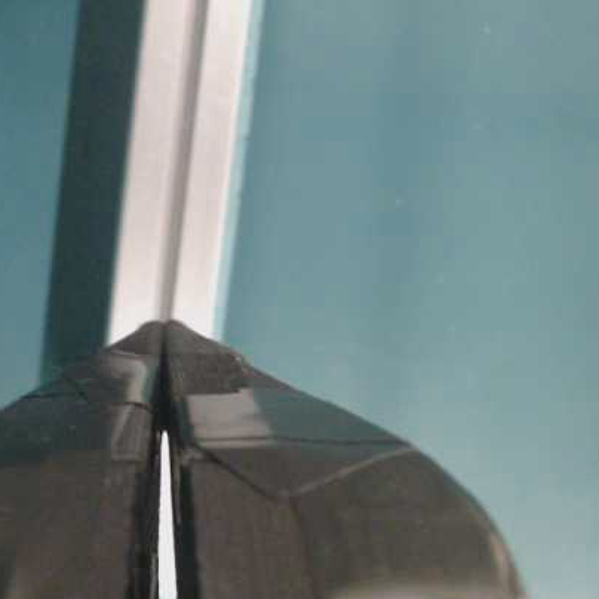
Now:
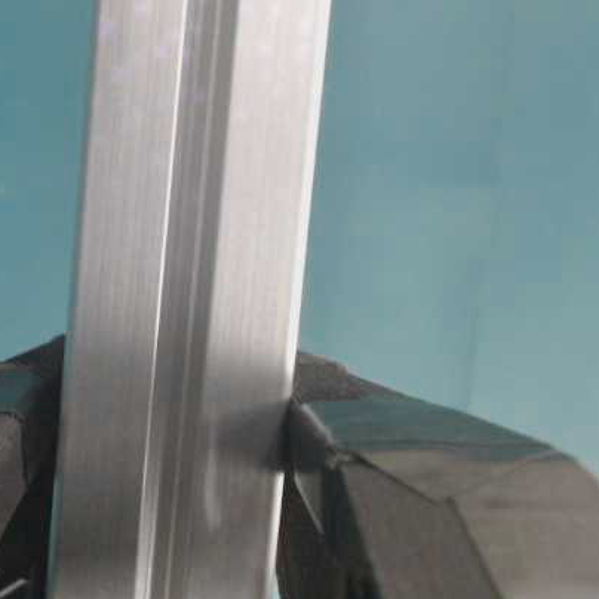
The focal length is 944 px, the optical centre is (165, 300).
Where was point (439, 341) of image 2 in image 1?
[563, 312]
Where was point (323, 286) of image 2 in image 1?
[396, 229]
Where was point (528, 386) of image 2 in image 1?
out of view
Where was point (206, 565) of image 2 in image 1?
out of view
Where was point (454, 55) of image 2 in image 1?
out of view
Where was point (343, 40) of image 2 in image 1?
out of view
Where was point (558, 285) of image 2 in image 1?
out of view
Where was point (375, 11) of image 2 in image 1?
out of view
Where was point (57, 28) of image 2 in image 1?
out of view
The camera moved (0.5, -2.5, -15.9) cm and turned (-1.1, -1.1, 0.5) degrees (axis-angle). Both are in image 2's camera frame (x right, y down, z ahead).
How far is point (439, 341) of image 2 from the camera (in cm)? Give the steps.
In image 1: (563, 312)
Lens distortion: small
With the camera's turn undone = (563, 312) rotated by (1.1, 1.1, -0.5) degrees = (585, 290)
Disparity in x = 585 - 439 = 146 px
Pixels from centre = 585 - 165 = 420 px
Depth = (focal length * move right - pixels from centre * move ahead) / disparity = (944 * 0.5 - 420 * (-15.9)) / 146 = (472 - (-6678)) / 146 = 7150 / 146 = 49.0 cm
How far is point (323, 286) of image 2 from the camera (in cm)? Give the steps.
In image 1: (396, 229)
Lens distortion: small
With the camera's turn undone = (396, 229) rotated by (1.1, 1.1, -0.5) degrees = (415, 208)
Disparity in x = 415 - 323 = 92 px
Pixels from centre = 415 - 165 = 250 px
Depth = (focal length * move right - pixels from centre * move ahead) / disparity = (944 * 0.5 - 250 * (-15.9)) / 92 = (472 - (-3975)) / 92 = 4447 / 92 = 48.3 cm
